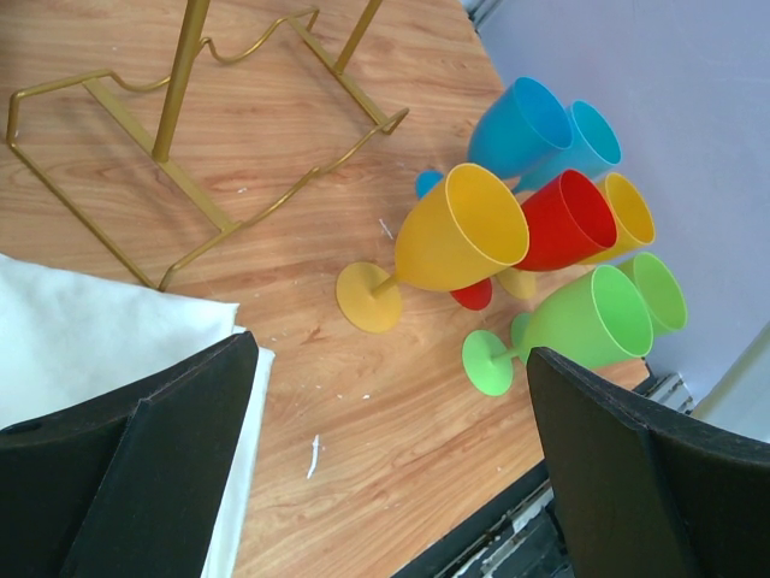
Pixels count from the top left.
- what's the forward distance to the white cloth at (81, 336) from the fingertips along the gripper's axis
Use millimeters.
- 86 mm
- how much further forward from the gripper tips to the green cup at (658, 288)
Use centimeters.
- 23.4 cm
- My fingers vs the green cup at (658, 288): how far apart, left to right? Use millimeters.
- right: 267 mm
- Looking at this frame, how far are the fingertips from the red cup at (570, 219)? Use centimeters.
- 30.9 cm
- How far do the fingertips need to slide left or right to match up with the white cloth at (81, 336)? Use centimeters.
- left: 20.3 cm
